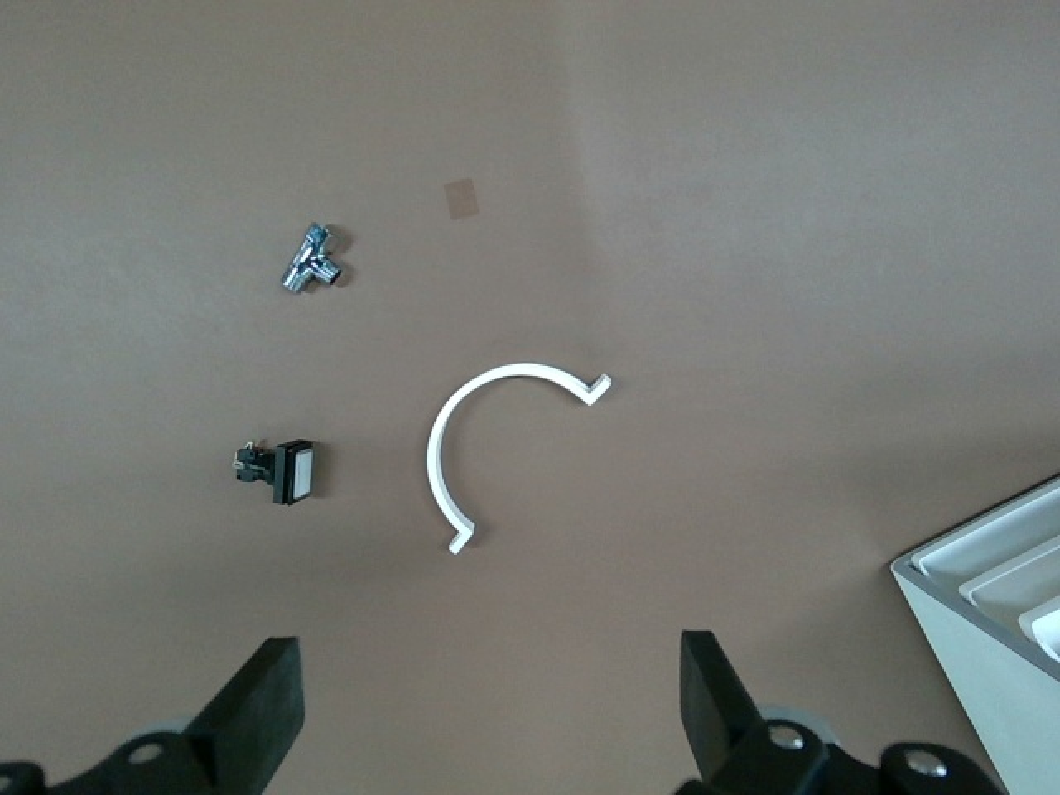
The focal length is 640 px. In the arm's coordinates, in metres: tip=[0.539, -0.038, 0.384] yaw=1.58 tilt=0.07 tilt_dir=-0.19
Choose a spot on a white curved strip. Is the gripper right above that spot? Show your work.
White curved strip: at (587, 393)
Where the gripper would land: (529, 408)
Error right in the image ~ 0.048 m
Error up in the image ~ 0.014 m
Image right, in the arm's axes = (cos(yaw), sin(yaw)) = (cos(1.58), sin(1.58)) = (-0.009, 1.000)
Image up, in the arm's axes = (-sin(yaw), cos(yaw)) = (-1.000, -0.009)
Move = error right * image right + error up * image up = 0.048 * (-0.009, 1.000) + 0.014 * (-1.000, -0.009) = (-0.014, 0.048) m
Target = tip + move = (0.539, -0.038) + (-0.014, 0.048) = (0.525, 0.010) m
Distance to move = sqrt((-0.014)**2 + 0.048**2) = 0.050 m
Lined up (within 0.02 m)? 0.050 >= 0.02, so no
